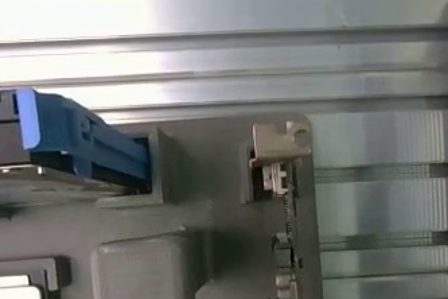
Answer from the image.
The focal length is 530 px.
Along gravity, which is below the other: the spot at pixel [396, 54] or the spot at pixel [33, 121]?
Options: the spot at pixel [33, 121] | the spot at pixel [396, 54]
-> the spot at pixel [396, 54]
